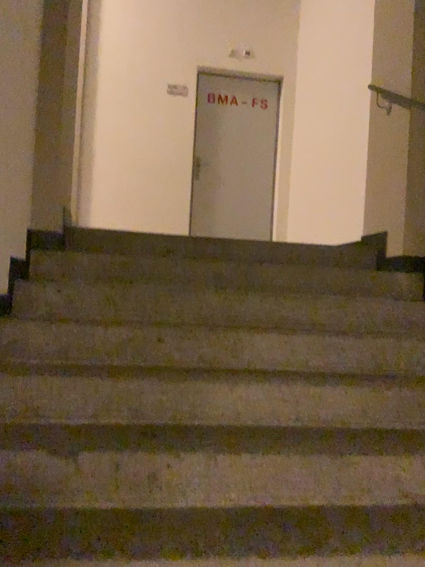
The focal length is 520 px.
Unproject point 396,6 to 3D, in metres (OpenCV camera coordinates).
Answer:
(1.13, -1.70, 3.20)

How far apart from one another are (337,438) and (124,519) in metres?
0.76

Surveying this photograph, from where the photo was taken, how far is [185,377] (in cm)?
207

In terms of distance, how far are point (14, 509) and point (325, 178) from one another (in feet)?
12.2

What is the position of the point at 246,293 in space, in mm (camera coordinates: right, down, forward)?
(175, 53, 2660)

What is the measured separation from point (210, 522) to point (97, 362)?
33.0 inches

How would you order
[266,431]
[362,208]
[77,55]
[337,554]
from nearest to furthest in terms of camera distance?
[337,554] < [266,431] < [77,55] < [362,208]

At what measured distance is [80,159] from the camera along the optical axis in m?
3.28

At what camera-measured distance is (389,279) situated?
288 centimetres

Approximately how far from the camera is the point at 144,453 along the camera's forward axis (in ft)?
5.20

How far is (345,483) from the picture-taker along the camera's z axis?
1629 mm

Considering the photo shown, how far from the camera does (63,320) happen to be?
7.33 ft

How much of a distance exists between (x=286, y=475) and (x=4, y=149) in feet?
4.98

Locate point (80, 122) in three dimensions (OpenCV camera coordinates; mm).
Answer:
(-787, -960, 3118)

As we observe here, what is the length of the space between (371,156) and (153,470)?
2.56 metres

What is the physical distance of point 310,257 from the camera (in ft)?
10.3

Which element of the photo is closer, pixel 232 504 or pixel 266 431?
pixel 232 504

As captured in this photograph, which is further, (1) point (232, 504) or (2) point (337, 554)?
(1) point (232, 504)

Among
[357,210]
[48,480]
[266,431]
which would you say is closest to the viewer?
[48,480]

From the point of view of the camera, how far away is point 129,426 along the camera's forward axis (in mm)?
1756

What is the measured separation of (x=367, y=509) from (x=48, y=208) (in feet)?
6.54

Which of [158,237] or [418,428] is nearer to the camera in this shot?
[418,428]

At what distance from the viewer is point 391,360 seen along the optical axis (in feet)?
7.63
